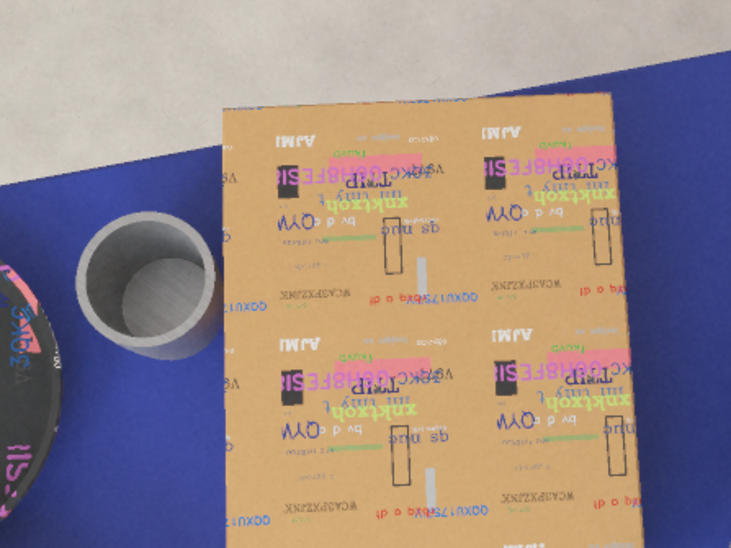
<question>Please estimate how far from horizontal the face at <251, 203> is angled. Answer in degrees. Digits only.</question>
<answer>0</answer>
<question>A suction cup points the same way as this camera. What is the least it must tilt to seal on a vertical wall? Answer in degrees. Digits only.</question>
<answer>77</answer>
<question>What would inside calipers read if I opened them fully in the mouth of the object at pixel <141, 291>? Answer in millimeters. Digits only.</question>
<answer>39</answer>
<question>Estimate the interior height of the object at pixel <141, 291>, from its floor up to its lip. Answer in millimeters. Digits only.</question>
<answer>43</answer>
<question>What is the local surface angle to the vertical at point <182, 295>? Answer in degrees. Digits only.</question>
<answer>90</answer>
